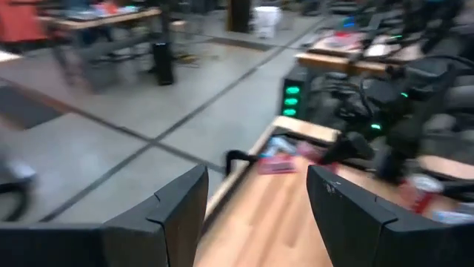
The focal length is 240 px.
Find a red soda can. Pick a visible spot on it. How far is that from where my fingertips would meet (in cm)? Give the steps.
Where the fingertips would meet: at (260, 177), depth ≈ 11.0 cm
Red soda can: at (420, 188), depth ≈ 49.2 cm
Forward = object depth - fingertip depth = 49.2 - 11.0 = 38.2 cm
Right of the fingertips ≈ 36.7 cm
Down from the fingertips ≈ 8.9 cm
Distance = sqrt(forward^2 + right^2 + down^2) = sqrt(38.2^2 + 36.7^2 + 8.9^2) = 53.7 cm
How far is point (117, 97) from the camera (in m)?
3.102
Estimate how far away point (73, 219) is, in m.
1.584
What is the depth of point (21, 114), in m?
2.704
